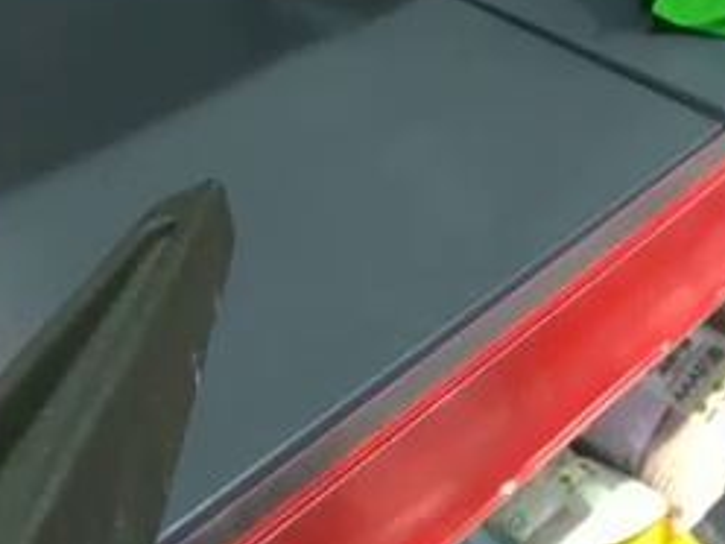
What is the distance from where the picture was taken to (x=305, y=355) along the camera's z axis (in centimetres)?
25.1

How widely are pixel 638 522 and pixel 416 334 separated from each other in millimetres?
441

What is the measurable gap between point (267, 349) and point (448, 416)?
0.164 ft

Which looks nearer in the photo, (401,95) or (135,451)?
(135,451)

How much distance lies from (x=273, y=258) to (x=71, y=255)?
6.1 cm

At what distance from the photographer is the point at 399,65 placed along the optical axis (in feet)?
1.142

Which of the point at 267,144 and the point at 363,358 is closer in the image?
the point at 363,358

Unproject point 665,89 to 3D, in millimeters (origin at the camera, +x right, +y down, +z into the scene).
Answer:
(102, -62, 312)

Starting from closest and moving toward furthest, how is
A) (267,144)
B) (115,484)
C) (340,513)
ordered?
(115,484), (340,513), (267,144)

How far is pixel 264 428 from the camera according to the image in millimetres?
236

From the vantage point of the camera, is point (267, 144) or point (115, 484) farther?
point (267, 144)

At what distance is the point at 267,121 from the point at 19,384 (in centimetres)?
24.3

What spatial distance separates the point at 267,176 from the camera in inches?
12.24

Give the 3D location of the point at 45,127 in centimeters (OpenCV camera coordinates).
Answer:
(-10.7, -5.0, 35.2)

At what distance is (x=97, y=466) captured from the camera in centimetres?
9.4

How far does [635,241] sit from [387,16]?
0.155 m

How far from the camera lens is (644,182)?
279mm

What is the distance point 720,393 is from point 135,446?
60.0 cm

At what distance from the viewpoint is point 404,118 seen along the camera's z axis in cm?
32.2

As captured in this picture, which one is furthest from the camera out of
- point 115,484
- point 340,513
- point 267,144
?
point 267,144

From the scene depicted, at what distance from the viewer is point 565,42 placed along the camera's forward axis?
34.2 centimetres

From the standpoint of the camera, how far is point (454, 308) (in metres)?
0.253

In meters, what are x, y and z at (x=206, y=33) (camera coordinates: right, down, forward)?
(-0.059, -0.093, 0.386)
